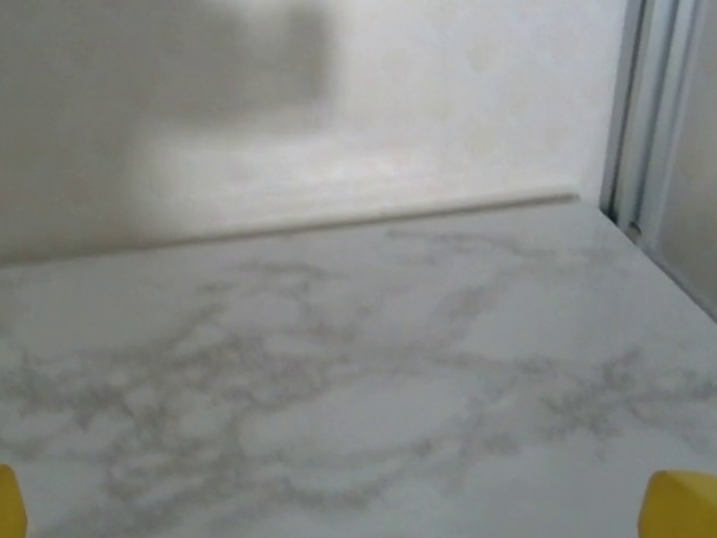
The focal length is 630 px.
In camera coordinates, pixel [60, 220] has a depth of 487 mm.
In camera coordinates, pixel [376, 519] has a depth of 281 mm.
In camera coordinates, pixel [285, 216] has a depth of 516 mm.
In camera coordinates, pixel [509, 199] has a depth of 541 mm.
In camera coordinates, pixel [152, 399] has a depth of 352 mm.
